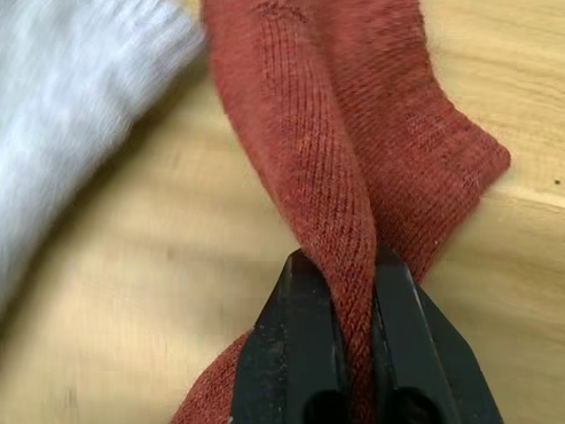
What's the camera depth reading for the spot at pixel (290,374)?
=> approx. 61 millimetres
Depth estimate for the spot at pixel (403,190), please.
=> approx. 106 millimetres
Does the gap between the lens and the spot at pixel (354,261) exceed 100 millimetres? (yes/no)
=> no
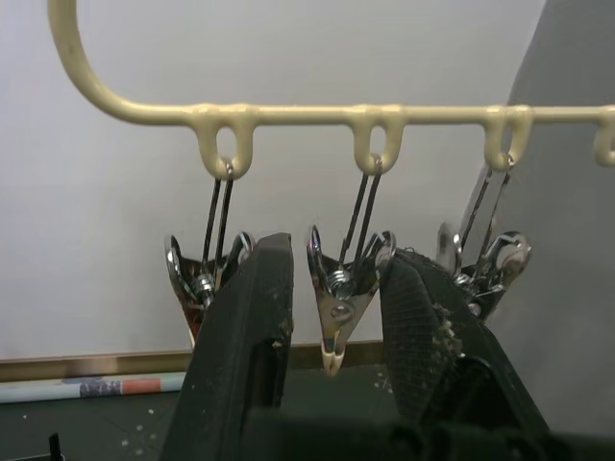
What's the camera depth reading for the spot at pixel (445,404)?
=> approx. 64 millimetres
Depth estimate for the spot at pixel (70,16), please.
=> approx. 80 millimetres
Does the gap between the lens and the spot at pixel (242,43) exceed 400 millimetres? (yes/no)
=> yes
